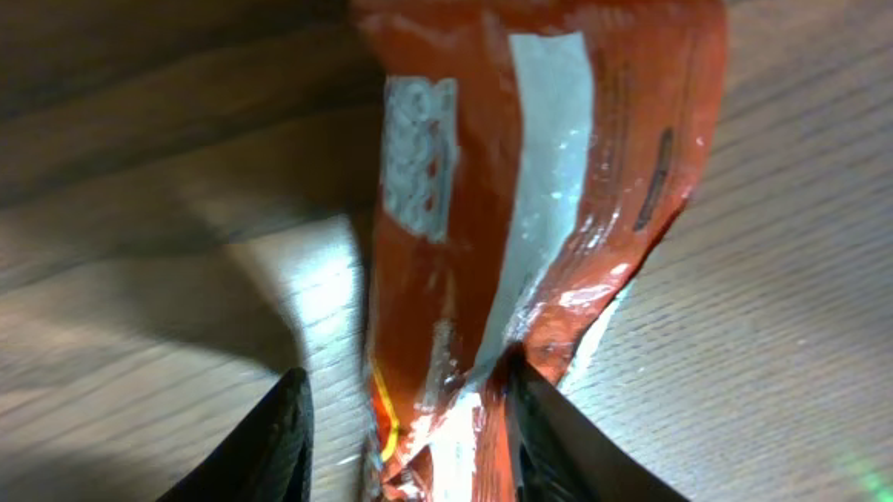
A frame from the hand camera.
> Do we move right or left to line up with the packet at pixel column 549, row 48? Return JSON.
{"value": "right"}
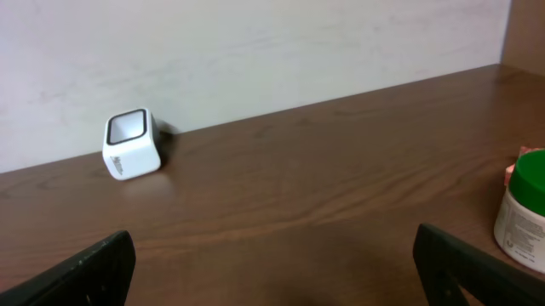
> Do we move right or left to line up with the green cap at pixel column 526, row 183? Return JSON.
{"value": "right"}
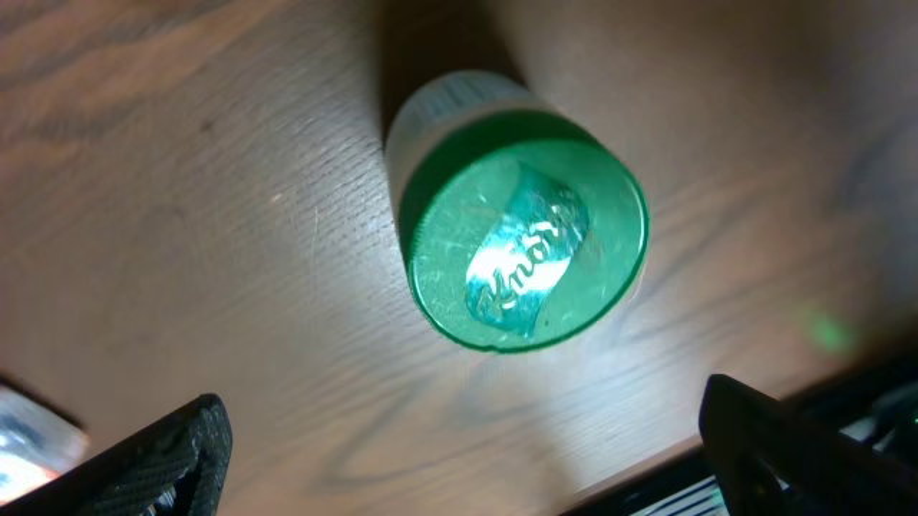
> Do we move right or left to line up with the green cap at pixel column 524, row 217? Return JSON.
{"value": "right"}
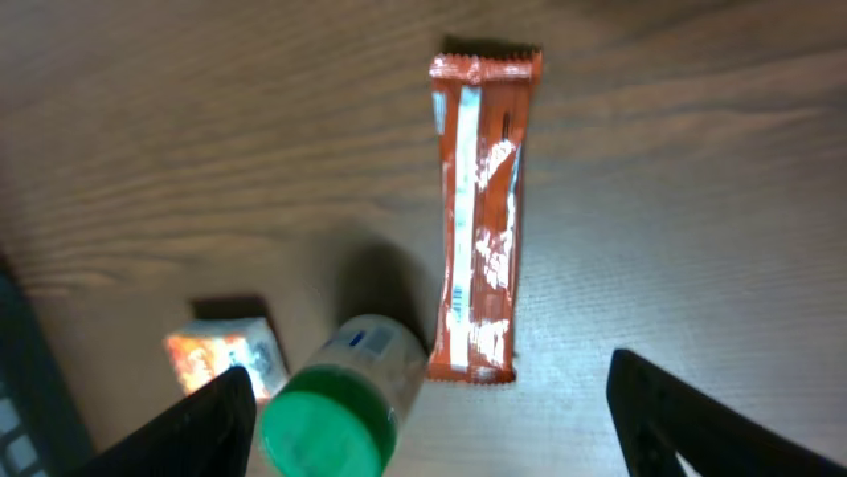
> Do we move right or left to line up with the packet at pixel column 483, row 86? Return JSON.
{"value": "right"}
